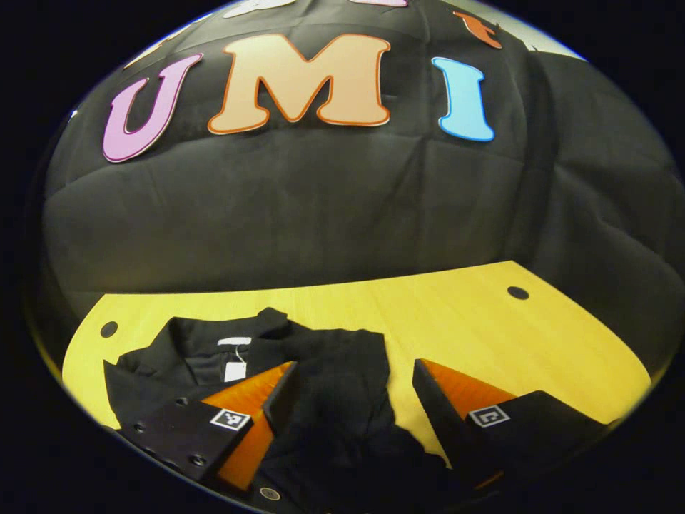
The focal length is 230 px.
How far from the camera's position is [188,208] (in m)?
0.349

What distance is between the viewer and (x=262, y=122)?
316 millimetres

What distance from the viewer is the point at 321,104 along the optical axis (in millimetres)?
318

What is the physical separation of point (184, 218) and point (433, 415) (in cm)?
48.3

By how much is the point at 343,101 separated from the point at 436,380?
45.5cm

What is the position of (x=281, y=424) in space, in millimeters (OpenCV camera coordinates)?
(-37, 106, 91)

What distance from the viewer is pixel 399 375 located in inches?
9.87

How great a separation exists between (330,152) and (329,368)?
0.395m

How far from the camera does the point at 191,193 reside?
338 millimetres

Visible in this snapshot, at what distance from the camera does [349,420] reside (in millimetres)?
184

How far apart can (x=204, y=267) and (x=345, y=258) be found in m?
0.313

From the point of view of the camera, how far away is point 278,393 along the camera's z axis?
0.105 m

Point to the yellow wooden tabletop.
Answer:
[492,335]

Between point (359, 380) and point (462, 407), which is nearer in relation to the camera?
point (462, 407)

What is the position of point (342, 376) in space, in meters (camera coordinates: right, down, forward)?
(-0.003, 0.168, 0.245)

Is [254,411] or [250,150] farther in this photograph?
[250,150]

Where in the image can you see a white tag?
(235,372)

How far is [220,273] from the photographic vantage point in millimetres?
437

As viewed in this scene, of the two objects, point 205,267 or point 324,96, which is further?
point 205,267
